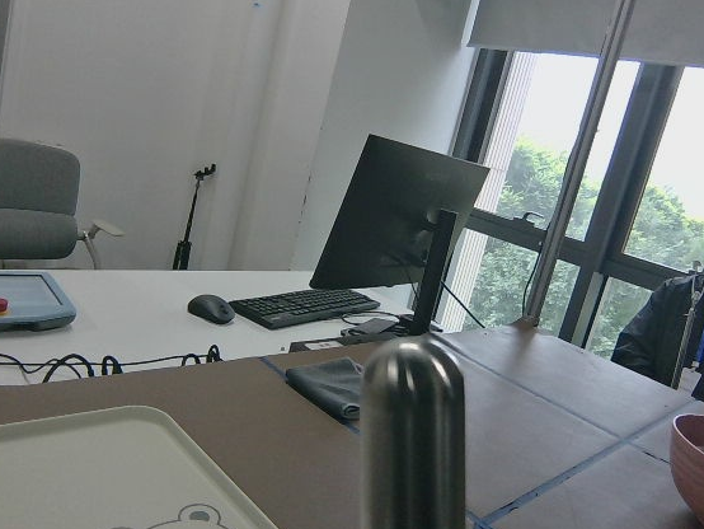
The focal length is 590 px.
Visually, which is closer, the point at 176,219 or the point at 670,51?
the point at 670,51

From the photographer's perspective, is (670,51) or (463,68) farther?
(463,68)

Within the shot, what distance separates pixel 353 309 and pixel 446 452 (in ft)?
4.684

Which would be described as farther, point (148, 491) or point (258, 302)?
point (258, 302)

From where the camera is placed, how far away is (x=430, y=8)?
2.654 metres

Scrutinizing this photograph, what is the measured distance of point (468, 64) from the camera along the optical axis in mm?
2991

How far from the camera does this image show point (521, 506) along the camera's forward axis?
25.19 inches

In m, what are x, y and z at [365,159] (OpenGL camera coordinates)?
(0.025, 0.192, -1.078)

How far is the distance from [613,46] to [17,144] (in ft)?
6.547

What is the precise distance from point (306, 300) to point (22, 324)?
0.654m

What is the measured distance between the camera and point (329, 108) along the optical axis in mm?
2439

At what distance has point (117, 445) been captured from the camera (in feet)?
1.905

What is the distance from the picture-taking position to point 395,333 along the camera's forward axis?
135.7 centimetres

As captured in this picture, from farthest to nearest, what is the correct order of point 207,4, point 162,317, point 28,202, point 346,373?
1. point 207,4
2. point 28,202
3. point 162,317
4. point 346,373

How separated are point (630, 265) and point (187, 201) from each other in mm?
2088

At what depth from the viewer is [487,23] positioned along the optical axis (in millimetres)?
2804

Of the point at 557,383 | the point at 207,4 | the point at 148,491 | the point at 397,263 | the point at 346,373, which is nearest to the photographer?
the point at 148,491

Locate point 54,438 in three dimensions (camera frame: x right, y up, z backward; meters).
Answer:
(-0.281, -0.164, -0.568)

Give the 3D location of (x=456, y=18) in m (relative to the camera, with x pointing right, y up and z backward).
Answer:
(0.504, 1.182, -2.808)

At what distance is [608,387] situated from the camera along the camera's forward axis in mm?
1112

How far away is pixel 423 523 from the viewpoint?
0.346 ft

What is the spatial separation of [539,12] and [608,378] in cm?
203.1

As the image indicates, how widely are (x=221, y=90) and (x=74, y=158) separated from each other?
73.9 cm
